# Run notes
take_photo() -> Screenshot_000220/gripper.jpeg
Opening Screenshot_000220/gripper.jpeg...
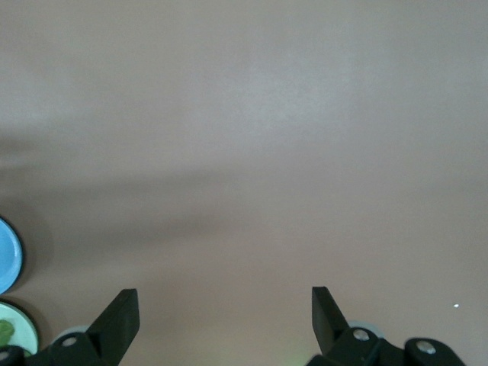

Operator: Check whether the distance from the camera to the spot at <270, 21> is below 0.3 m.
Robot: No
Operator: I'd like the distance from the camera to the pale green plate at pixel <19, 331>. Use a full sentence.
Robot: The distance from the camera to the pale green plate at pixel <19, 331> is 0.628 m.
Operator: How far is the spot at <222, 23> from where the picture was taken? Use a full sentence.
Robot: Along the camera's viewing axis, the spot at <222, 23> is 0.546 m out.
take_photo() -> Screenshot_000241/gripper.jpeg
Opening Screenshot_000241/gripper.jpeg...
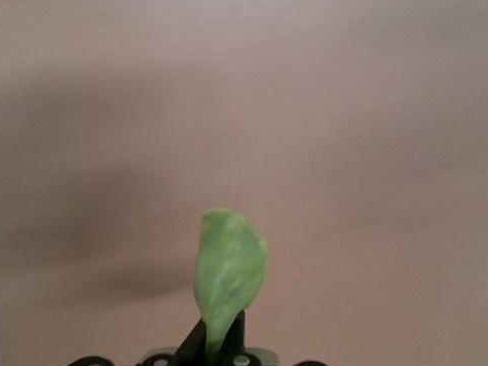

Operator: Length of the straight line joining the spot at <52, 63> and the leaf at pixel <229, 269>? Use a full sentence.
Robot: The actual distance between the spot at <52, 63> and the leaf at pixel <229, 269> is close to 0.200 m.
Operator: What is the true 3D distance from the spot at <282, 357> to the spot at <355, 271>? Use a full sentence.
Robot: From the spot at <282, 357> to the spot at <355, 271> it is 0.115 m.
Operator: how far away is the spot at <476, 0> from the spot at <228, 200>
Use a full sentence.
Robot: Measured in 3D, the distance from the spot at <228, 200> to the spot at <476, 0> is 0.246 m.
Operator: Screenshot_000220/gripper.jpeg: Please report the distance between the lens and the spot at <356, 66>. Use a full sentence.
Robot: From where the picture was taken, the spot at <356, 66> is about 0.566 m away.
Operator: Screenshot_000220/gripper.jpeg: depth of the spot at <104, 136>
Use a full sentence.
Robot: The range from the camera to the spot at <104, 136> is 0.576 m.
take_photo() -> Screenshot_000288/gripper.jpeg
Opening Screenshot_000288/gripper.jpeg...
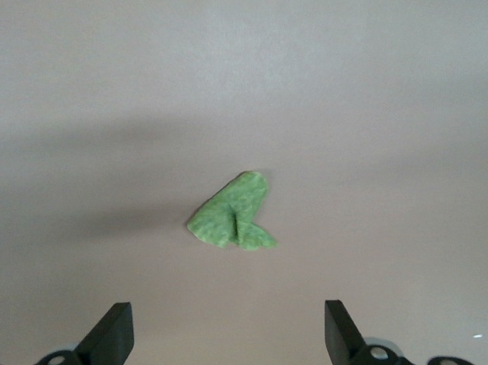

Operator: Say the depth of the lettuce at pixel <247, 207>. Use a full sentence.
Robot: From the viewpoint of this photo, the lettuce at pixel <247, 207> is 0.419 m away.
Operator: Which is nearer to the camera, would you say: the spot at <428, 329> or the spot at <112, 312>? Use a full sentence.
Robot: Of the spot at <428, 329> and the spot at <112, 312>, the lower depth value goes to the spot at <112, 312>.
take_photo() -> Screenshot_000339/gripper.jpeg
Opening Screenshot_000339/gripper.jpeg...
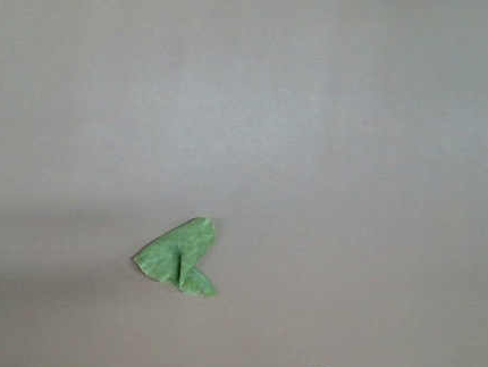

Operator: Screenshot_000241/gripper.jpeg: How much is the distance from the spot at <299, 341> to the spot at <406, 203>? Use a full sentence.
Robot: The 3D distance between the spot at <299, 341> and the spot at <406, 203> comes to 0.169 m.
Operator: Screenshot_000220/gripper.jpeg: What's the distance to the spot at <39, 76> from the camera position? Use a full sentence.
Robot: The distance between the lens and the spot at <39, 76> is 0.552 m.
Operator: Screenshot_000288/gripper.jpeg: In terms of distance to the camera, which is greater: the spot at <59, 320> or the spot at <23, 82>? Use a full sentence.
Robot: Comparing the spot at <23, 82> and the spot at <59, 320>, the more distant object is the spot at <59, 320>.
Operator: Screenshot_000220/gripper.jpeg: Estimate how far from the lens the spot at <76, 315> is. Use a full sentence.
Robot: The depth of the spot at <76, 315> is 0.641 m.
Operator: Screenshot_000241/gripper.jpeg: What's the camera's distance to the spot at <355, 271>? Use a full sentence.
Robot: Looking through the camera, the spot at <355, 271> is about 0.365 m away.
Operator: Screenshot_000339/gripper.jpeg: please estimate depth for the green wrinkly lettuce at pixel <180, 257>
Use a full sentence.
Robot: The estimated depth of the green wrinkly lettuce at pixel <180, 257> from the camera is 0.590 m.
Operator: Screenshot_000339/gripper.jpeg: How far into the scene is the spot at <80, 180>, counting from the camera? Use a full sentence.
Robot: The depth of the spot at <80, 180> is 0.569 m.
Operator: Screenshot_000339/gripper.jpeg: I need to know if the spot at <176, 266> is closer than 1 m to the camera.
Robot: Yes
